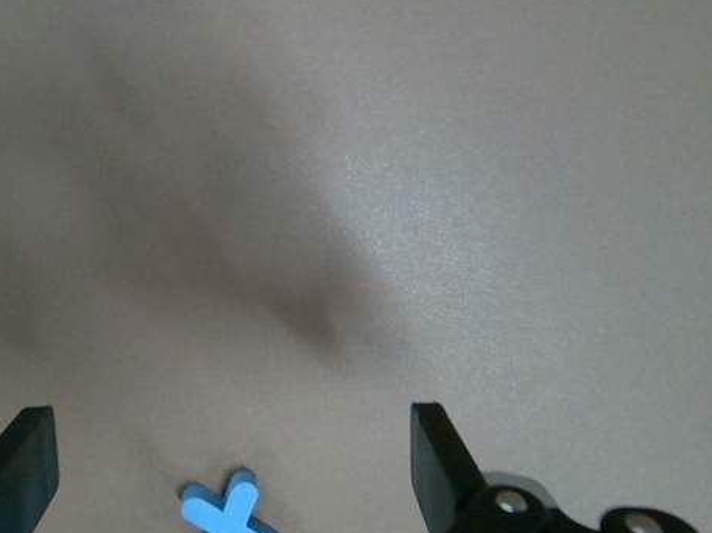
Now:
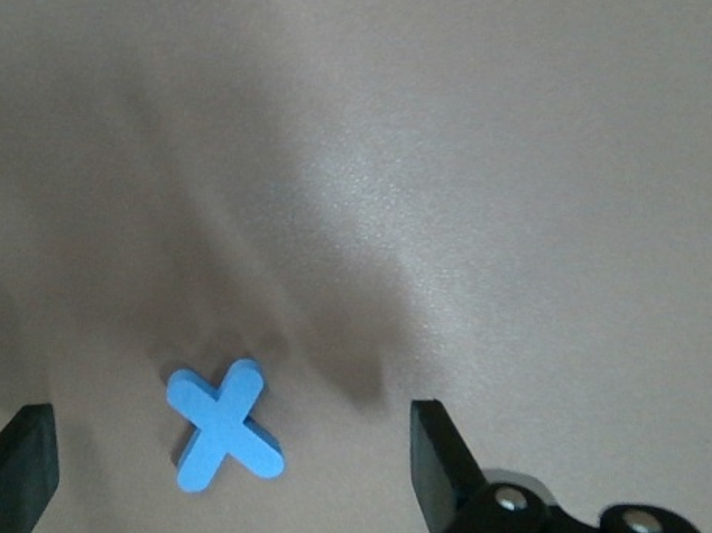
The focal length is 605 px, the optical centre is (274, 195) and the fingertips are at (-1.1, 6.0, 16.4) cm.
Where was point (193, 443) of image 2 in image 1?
out of view
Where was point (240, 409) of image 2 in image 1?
[242, 514]
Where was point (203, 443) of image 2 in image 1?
out of view
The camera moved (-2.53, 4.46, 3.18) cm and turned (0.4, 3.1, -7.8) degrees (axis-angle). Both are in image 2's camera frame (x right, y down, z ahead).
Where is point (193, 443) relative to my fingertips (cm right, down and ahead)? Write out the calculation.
In image 1: out of view, so can't triangulate
Depth by eye ≈ 16.0 cm
Right of the camera = (x − centre x) × depth / focal length = (193 − 274) × 16.0 / 605 = -2.1 cm
Down from the camera = (y − centre y) × depth / focal length = (443 − 195) × 16.0 / 605 = 6.6 cm
From the fingertips = (right, down, depth) − fingertips = (-2.1, 6.6, 16.0) − (-1.1, 6.0, 16.4) = (-1.0, 0.6, -0.4) cm
Would closing now pinch that exact spot? yes
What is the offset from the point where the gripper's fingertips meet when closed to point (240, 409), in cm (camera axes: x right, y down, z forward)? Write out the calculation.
In image 1: (242, 514)
Lens distortion: small
Without the rotation = (242, 514) rotated by (-0.4, -3.1, 7.8) degrees = (165, 512)
Disparity in y = 512 − 409 = 103 px
Pixels from centre = 512 − 195 = 317 px
Depth = (focal length × move down − pixels from centre × move ahead) / disparity = (605 × 4.46 − 317 × 3.18) / 103 = (2698.3 − 1008.06) / 103 = 1690.24 / 103 = 16.4 cm
Right of the camera = (x − centre x) × depth / focal length = (240 − 274) × 16.4 / 605 = -0.9 cm
Down from the camera = (y − centre y) × depth / focal length = (409 − 195) × 16.4 / 605 = 5.8 cm
From the fingertips = (right, down, depth) − fingertips = (-0.9, 5.8, 16.4) − (-1.1, 6.0, 16.4) = (0.2, -0.2, 0.0) cm
Would closing now pinch that exact spot? yes
